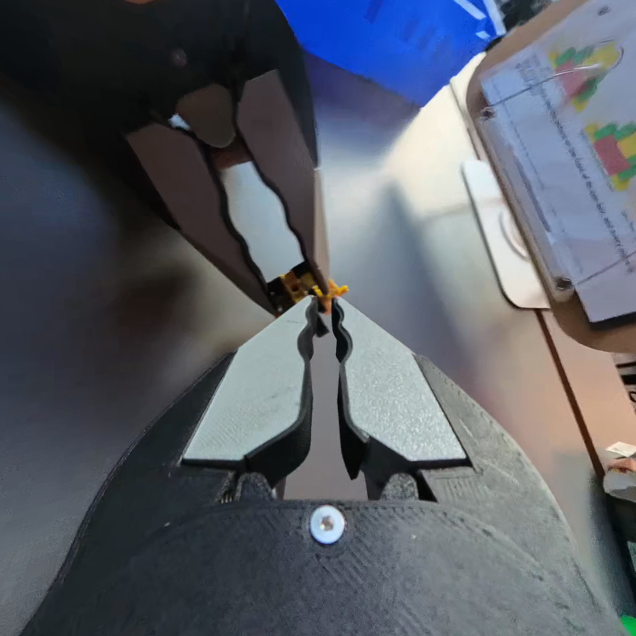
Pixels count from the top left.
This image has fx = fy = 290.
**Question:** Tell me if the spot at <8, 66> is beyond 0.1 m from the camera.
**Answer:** yes

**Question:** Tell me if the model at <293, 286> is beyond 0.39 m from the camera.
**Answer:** no

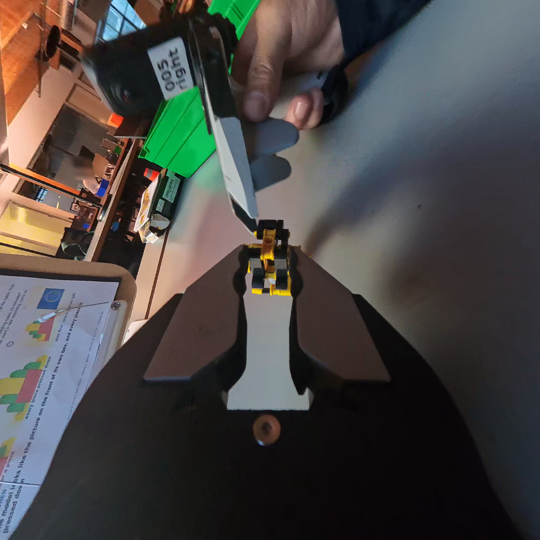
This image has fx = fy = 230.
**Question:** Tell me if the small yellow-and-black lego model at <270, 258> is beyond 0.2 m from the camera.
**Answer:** no

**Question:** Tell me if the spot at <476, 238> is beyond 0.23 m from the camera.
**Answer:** no

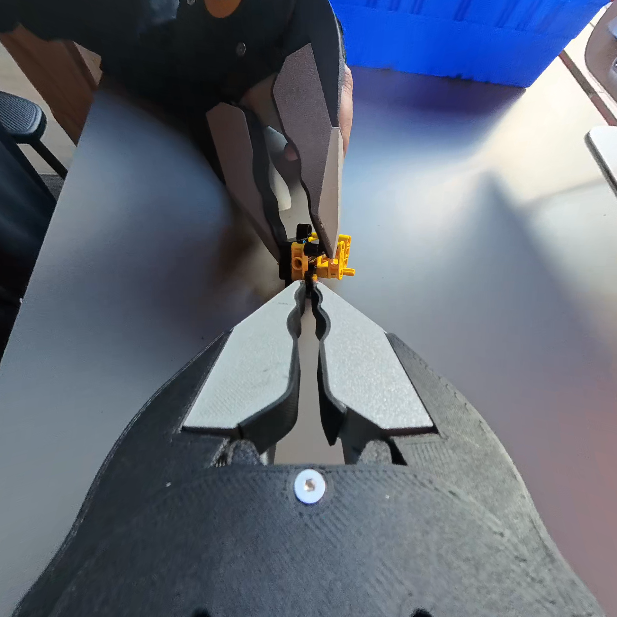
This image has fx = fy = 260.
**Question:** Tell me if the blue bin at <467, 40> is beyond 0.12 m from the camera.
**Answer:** yes

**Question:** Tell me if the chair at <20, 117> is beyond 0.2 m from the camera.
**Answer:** yes

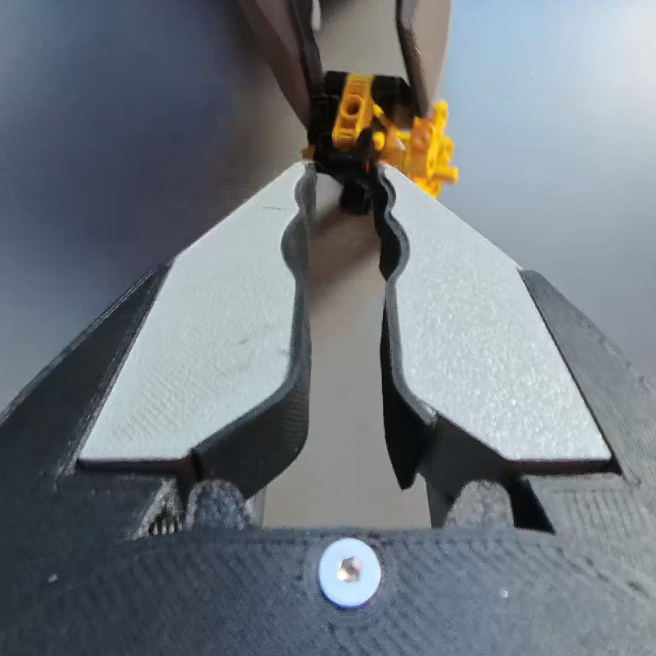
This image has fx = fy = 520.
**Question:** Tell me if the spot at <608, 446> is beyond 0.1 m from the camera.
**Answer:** no

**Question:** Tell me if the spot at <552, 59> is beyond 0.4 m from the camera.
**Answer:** no

